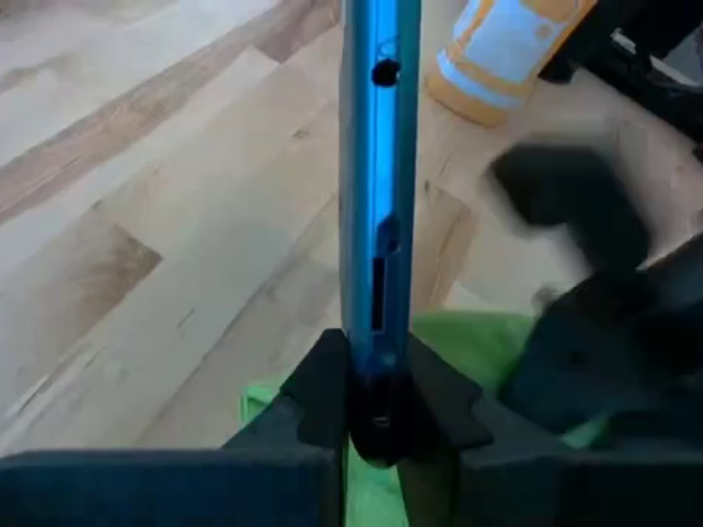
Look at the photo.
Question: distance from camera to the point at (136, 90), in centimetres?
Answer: 29

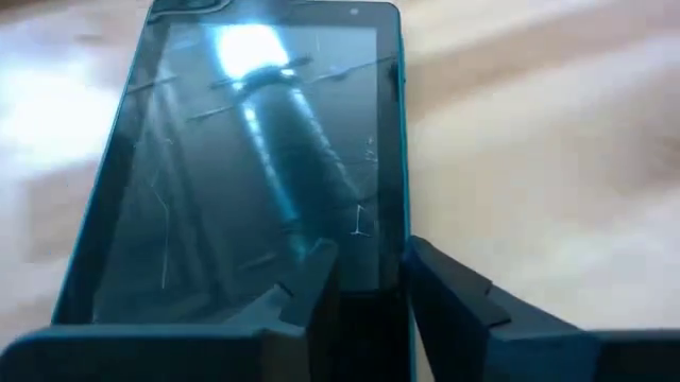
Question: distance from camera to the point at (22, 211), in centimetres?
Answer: 14

